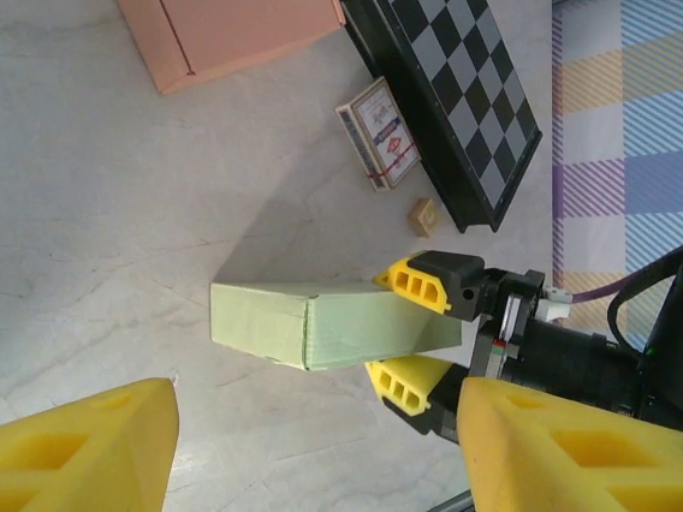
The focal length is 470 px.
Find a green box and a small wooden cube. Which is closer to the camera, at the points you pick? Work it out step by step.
Green box: at (321, 322), depth ≈ 25.9 cm
Small wooden cube: at (423, 218), depth ≈ 46.8 cm
Comparison: 25.9 < 46.8
Answer: green box
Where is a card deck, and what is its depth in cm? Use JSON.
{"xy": [382, 149], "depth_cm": 42.3}
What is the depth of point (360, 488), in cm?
41.6
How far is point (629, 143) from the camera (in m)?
0.712
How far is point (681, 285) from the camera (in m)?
0.189
